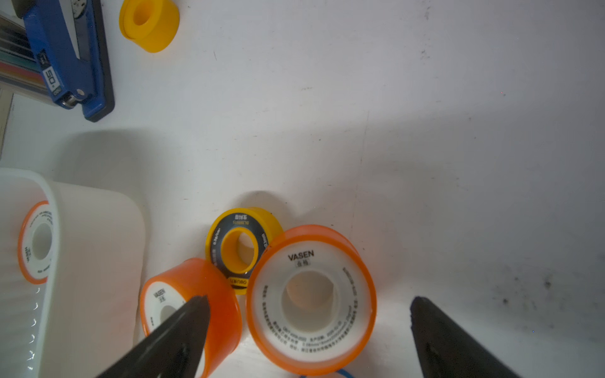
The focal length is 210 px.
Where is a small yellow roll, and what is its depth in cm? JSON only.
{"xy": [148, 17], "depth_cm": 20.7}
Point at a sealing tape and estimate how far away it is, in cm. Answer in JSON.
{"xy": [194, 278], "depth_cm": 13.5}
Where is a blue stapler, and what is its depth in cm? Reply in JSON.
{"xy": [78, 79], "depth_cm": 20.7}
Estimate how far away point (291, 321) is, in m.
0.120
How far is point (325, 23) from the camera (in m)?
0.164
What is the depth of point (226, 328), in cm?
13.2
